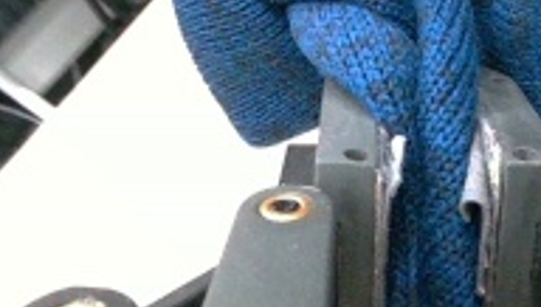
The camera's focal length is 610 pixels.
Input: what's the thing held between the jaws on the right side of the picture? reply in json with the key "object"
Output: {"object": "a piece of fabric"}
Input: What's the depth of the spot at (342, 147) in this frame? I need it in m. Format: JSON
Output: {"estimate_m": 0.078}
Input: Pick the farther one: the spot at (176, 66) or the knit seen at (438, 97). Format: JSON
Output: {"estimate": "spot at (176, 66)"}
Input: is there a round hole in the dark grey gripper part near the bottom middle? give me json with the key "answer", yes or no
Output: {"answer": "yes"}
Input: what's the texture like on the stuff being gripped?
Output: knitted, with dark flecks
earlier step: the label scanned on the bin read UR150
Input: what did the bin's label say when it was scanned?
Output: UR150
